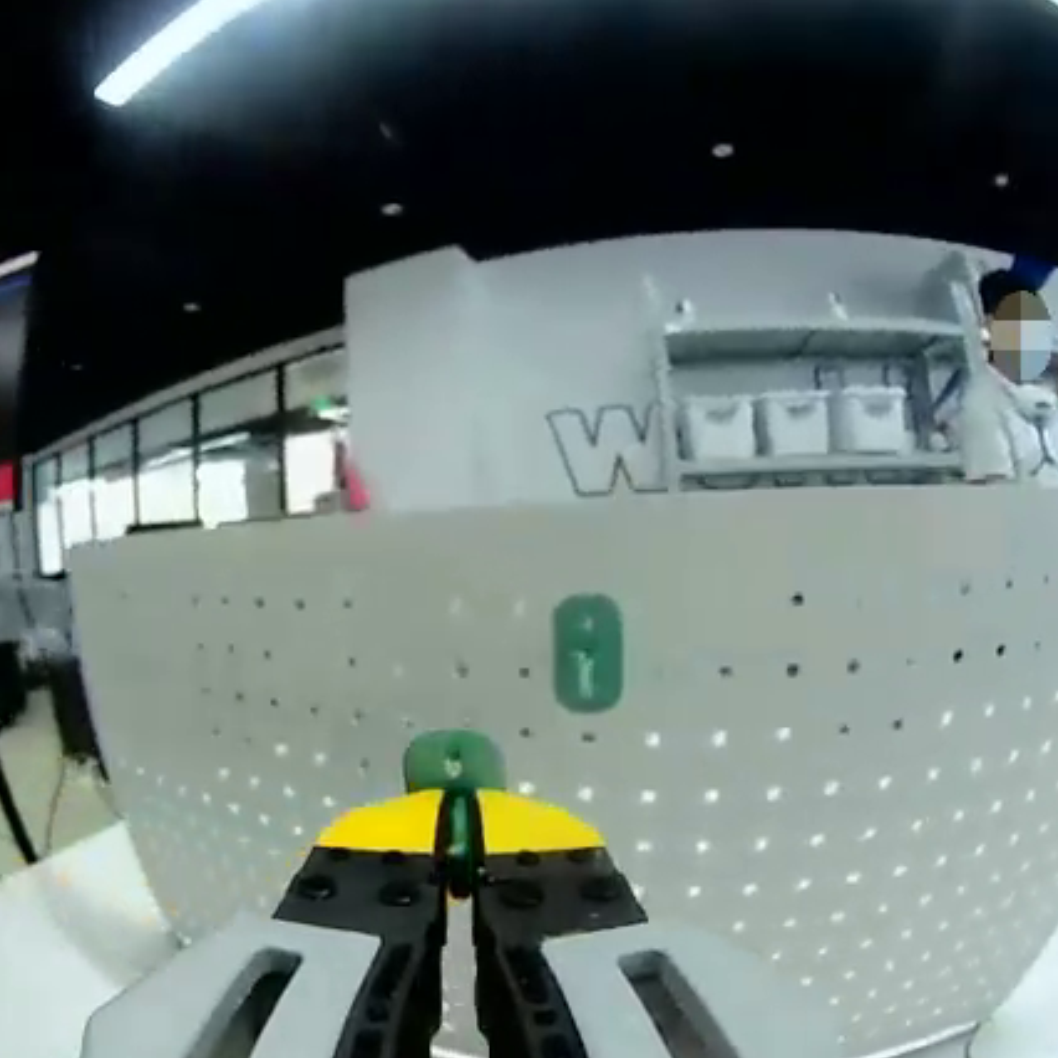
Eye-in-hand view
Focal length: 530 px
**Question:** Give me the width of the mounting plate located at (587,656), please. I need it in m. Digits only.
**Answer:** 0.026

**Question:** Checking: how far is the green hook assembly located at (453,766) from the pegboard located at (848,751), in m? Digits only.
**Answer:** 0.156

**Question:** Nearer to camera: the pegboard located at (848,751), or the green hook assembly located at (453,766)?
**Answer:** green hook assembly

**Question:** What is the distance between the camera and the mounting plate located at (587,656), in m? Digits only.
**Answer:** 0.187

